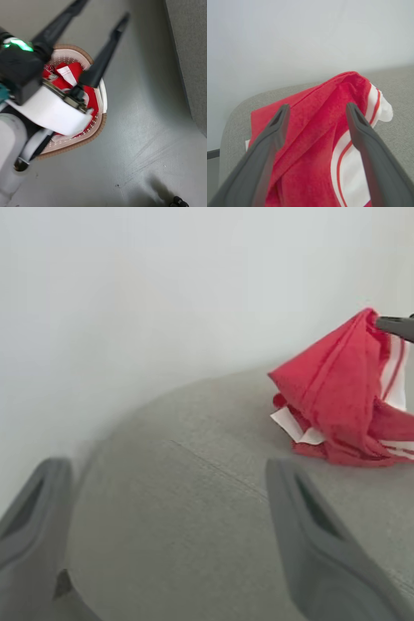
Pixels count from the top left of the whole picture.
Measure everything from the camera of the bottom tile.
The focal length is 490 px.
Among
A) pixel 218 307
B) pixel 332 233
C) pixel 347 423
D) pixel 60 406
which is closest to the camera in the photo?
pixel 347 423

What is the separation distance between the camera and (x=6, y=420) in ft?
1.497

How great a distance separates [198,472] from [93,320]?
0.592 ft

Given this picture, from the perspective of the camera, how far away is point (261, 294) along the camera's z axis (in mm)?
725

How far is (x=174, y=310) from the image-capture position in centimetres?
57.8

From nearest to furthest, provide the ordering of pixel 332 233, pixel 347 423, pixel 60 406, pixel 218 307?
pixel 347 423
pixel 60 406
pixel 218 307
pixel 332 233

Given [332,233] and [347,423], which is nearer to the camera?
[347,423]

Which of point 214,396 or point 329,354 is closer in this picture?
point 329,354

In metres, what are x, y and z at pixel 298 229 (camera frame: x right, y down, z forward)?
(0.132, -0.265, 0.711)

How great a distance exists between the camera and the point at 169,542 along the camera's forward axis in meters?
0.463

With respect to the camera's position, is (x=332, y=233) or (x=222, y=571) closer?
(x=222, y=571)

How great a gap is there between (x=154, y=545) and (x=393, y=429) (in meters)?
0.242

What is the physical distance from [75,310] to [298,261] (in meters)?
0.430

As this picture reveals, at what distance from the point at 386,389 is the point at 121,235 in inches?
11.16

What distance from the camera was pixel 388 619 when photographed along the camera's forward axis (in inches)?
3.10

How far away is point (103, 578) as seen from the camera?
0.520 metres

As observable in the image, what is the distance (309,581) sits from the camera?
9.4 cm

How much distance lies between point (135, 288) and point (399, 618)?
46.8cm

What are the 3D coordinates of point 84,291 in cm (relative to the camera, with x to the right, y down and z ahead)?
(-11.3, -11.4, 45.3)

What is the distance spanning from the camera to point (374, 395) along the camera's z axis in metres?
0.442

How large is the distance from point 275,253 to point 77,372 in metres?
0.353

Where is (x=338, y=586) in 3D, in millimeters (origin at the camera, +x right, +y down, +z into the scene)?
(22, 30, 86)

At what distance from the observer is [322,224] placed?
0.763 m
